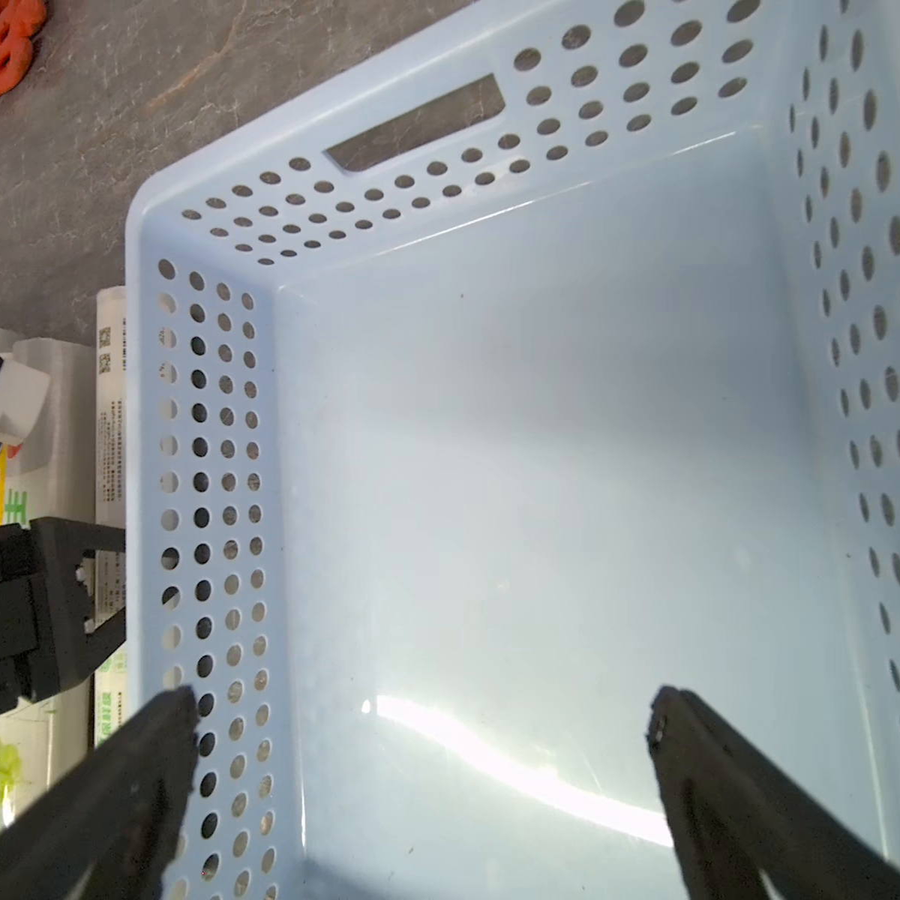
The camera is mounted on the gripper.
Lining my fingers up with the bright glare at (592, 808) takes a sideways move of 0.07 m right.
The axial distance from the jaws to the bright glare at (592, 808) is 0.05 m.
